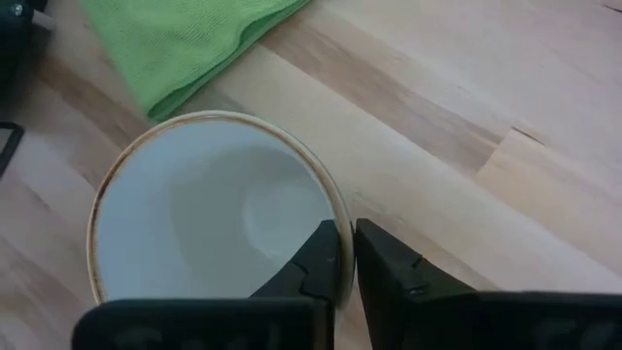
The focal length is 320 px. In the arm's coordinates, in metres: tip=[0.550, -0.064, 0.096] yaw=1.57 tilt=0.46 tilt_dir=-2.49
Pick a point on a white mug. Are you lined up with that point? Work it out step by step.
White mug: pixel (195, 214)
Spot straight below the gripper: (372, 204)
Gap right in the image ≈ -0.073 m
Gap up in the image ≈ 0.000 m
Image right, in the arm's axes = (cos(yaw), sin(yaw)) = (cos(1.57), sin(1.57)) = (0.001, 1.000)
Image up, in the arm's axes = (-sin(yaw), cos(yaw)) = (-1.000, 0.001)
Move = gap right × image right + gap up × image up = -0.073 × (0.001, 1.000) + 0.000 × (-1.000, 0.001) = (0.000, -0.073) m
New position = tip + move = (0.550, -0.064) + (0.000, -0.073) = (0.550, -0.137) m
Length of the move = √(0.000² + (-0.073)²) = 0.073 m
Lined up (within 0.02 m)? 0.073 ≥ 0.02, so no
